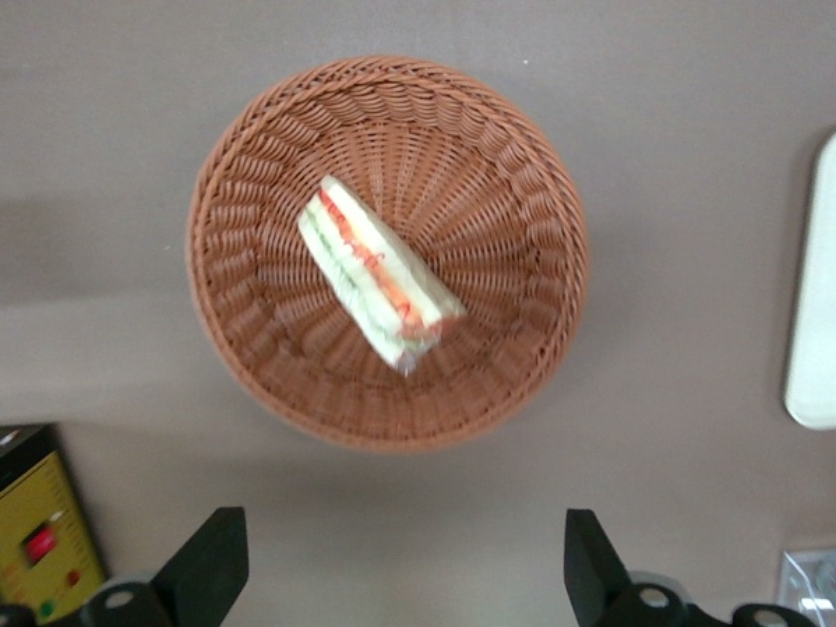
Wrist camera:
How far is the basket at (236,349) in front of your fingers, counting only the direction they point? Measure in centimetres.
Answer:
26.3
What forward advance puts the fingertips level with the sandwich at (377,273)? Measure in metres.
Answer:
0.205
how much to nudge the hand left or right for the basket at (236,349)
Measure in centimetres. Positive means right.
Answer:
-15.3
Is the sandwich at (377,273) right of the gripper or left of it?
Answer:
left
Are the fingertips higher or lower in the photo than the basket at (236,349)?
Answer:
lower
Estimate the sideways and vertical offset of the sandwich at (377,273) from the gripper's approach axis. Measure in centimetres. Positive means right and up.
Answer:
-3.4, 6.5
